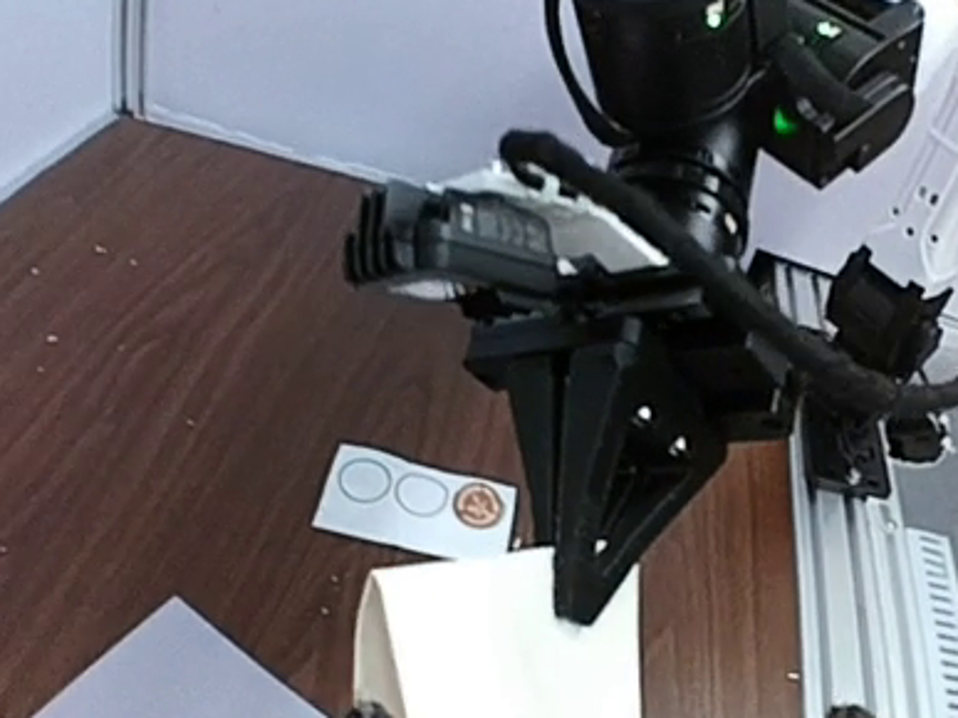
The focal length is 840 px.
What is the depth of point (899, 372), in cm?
59.6
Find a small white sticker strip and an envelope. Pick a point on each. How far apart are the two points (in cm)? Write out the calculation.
Small white sticker strip: pixel (384, 501), depth ≈ 48.2 cm
Envelope: pixel (511, 699), depth ≈ 20.6 cm
Difference across the image ≈ 10.6 cm
Depth difference = 48.2 − 20.6 = 27.6 cm
Straight-line distance = √(difference across the image² + depth difference²) = √(10.6² + 27.6²) = 29.6 cm
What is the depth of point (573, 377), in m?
0.24
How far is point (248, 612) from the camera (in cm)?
39.8
